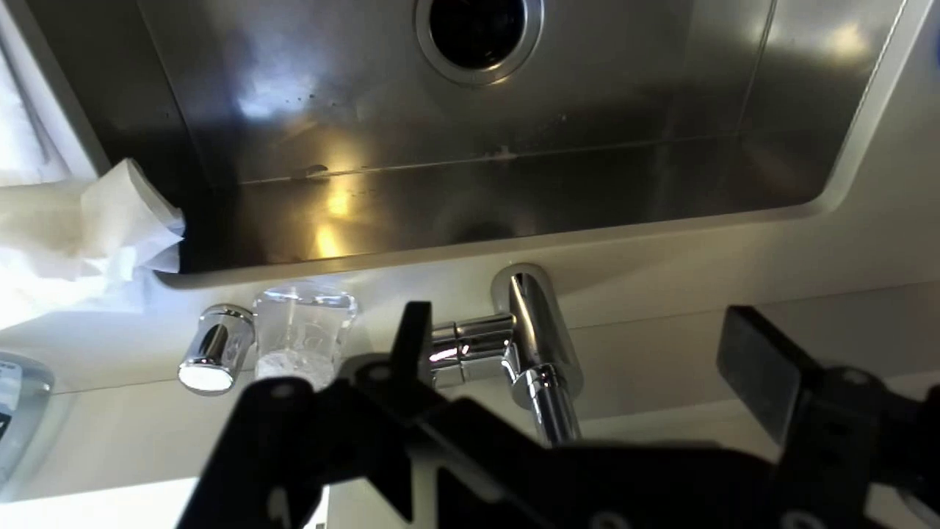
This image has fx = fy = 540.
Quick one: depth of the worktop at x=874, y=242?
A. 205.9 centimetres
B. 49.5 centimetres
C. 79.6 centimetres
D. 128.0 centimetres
B

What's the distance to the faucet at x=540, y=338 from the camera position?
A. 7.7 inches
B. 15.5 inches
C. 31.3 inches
B

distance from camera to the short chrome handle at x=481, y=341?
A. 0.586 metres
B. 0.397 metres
B

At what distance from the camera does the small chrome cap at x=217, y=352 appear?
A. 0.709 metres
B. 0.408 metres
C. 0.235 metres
B

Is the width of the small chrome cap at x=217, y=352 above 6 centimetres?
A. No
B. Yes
A

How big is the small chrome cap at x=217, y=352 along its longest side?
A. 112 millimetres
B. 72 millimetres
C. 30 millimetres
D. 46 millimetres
B

